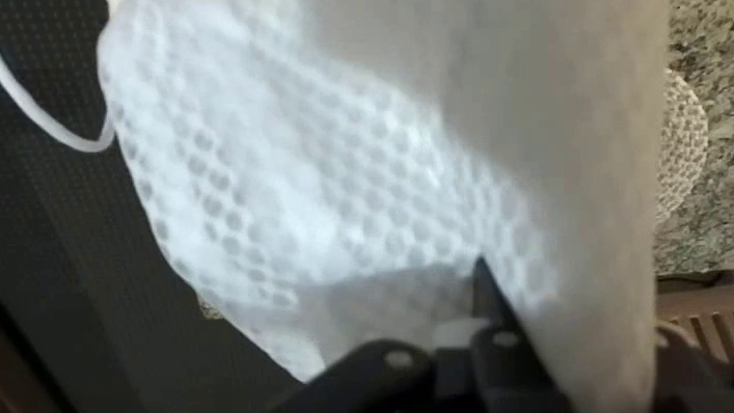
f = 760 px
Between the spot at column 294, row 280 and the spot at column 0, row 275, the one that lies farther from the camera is the spot at column 0, row 275.
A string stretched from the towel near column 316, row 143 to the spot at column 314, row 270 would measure 0.028 m.
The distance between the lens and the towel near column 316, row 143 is 0.163 m.
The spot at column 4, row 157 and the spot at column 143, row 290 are 0.660 m apart.
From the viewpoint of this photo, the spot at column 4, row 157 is 1.911 m away.
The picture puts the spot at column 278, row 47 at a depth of 0.162 m.
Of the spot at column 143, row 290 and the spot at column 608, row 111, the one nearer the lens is the spot at column 608, row 111.
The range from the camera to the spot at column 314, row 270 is 0.168 m.
